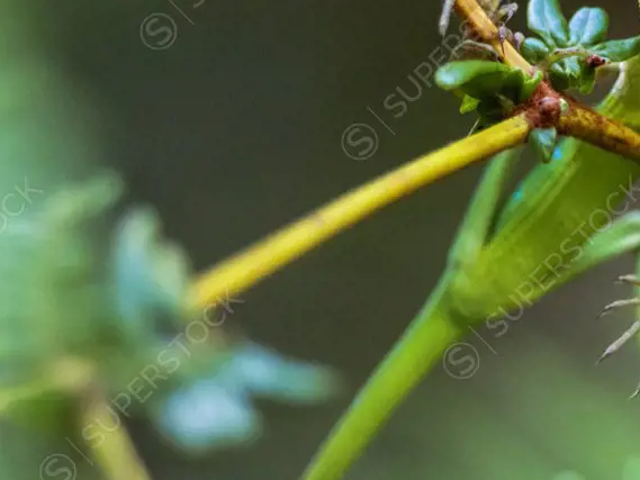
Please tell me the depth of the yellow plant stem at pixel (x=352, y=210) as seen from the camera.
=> About 6.8in from the camera.
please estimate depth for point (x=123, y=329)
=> The depth is 6.7in.
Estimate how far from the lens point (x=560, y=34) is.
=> Point (x=560, y=34) sits about 7.8in away.
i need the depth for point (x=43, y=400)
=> It's roughly 7.0in from the lens.
